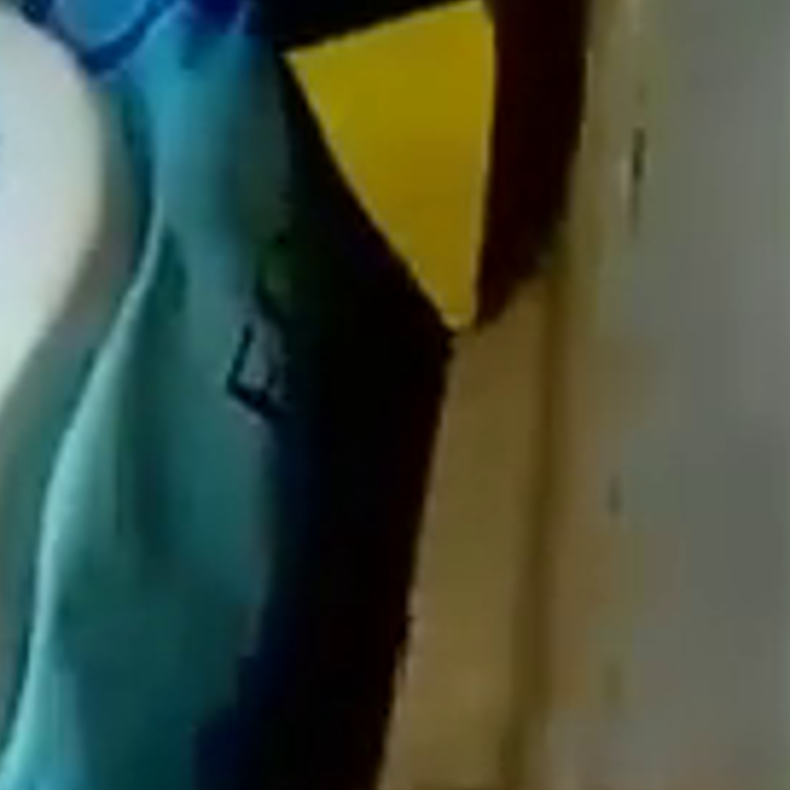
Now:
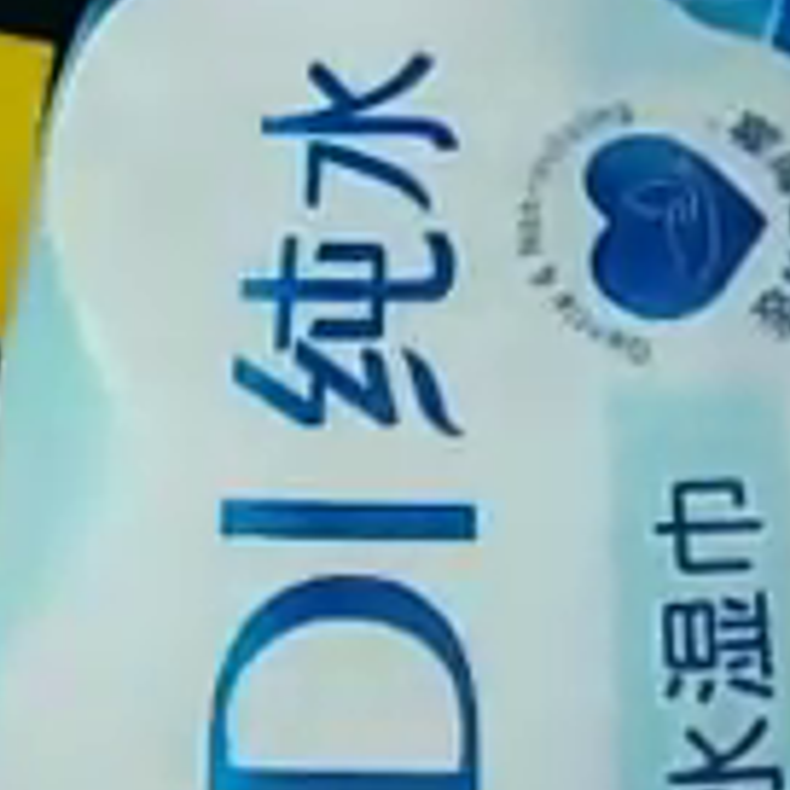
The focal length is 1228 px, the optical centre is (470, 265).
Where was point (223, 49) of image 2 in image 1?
moved
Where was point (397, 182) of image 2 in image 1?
moved
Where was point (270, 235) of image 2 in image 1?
moved
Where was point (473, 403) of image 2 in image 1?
moved
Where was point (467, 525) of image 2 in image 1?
moved
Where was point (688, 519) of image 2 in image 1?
moved
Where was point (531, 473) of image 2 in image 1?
moved
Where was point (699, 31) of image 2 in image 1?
moved
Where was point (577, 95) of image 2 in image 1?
moved
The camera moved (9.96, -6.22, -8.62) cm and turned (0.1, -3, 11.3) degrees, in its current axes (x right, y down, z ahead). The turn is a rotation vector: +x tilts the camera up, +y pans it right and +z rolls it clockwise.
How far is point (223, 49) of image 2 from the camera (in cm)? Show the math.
Match in image 1: it moved, so can't triangulate
Depth by eye ≈ 10.1 cm
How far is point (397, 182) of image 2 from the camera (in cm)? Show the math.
Match in image 1: it moved, so can't triangulate
Depth by eye ≈ 9.4 cm
